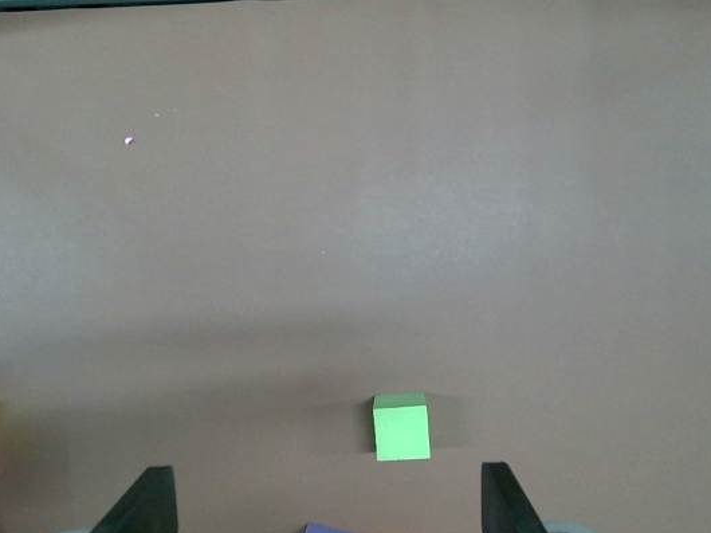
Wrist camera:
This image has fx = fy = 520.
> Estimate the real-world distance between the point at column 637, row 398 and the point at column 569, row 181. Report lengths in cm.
They're about 27.6 cm apart.
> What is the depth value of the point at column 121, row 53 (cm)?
Around 63.5 cm.
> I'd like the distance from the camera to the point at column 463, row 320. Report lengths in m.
Somewhere near 0.624 m.
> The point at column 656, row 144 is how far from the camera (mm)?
Maybe 618 mm.
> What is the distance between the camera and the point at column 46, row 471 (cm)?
The depth is 63.8 cm.
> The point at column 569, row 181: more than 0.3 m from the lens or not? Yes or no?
yes
